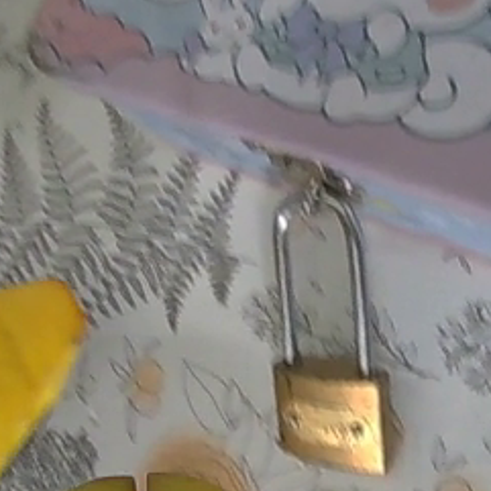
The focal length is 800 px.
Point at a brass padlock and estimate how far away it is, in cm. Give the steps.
Pixel: (335, 410)
Edge pixels: (311, 187), (342, 470)
Span in the image = √((342 − 311)² + (470 − 187)²) = 285 px
Actual span ≈ 7.5 cm
Depth = focal length × actual span ÷ span in the image = 800 × 7.5 ÷ 285 = 21.1 cm
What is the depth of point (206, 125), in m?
0.18
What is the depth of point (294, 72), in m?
0.17
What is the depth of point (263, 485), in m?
0.23
